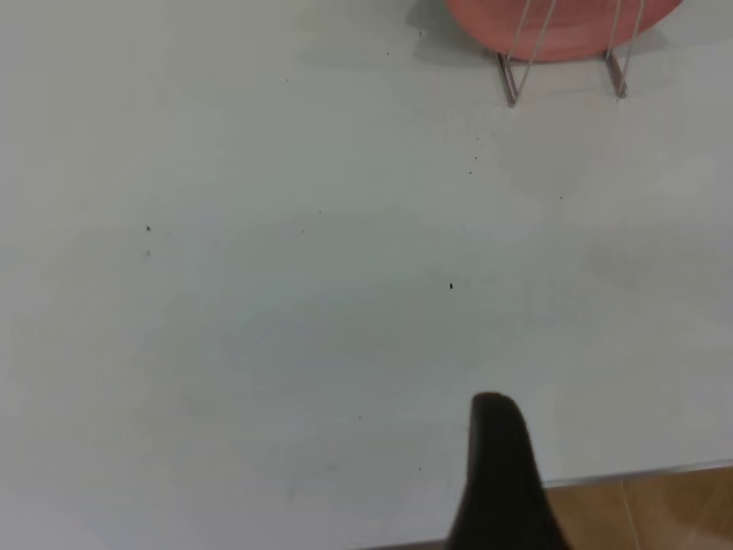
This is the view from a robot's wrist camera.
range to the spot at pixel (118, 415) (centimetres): 42.7
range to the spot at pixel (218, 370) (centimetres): 44.3
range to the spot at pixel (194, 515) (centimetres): 39.7
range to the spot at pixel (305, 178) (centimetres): 52.3
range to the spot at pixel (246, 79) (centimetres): 57.0
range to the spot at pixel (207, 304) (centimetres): 46.8
